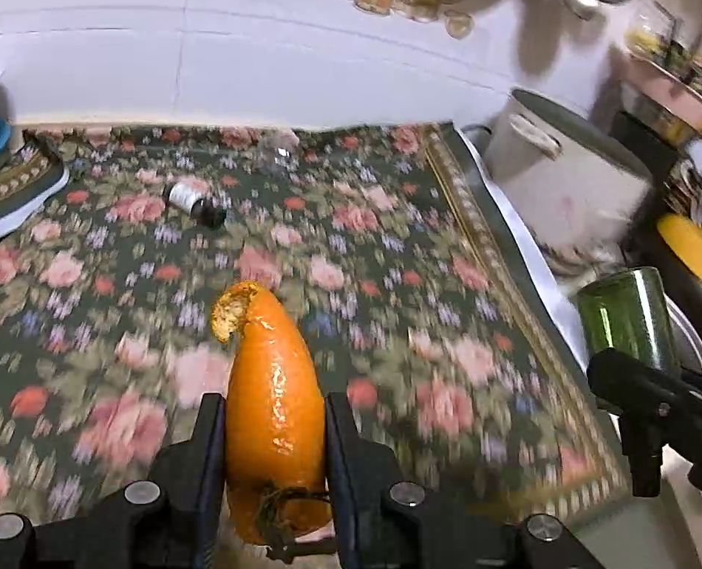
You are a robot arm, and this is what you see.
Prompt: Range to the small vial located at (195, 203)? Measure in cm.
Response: around 43.6 cm

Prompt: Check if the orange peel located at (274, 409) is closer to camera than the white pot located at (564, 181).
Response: yes

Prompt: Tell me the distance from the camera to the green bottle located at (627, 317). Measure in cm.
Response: around 15.0 cm

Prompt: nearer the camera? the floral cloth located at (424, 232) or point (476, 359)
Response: point (476, 359)

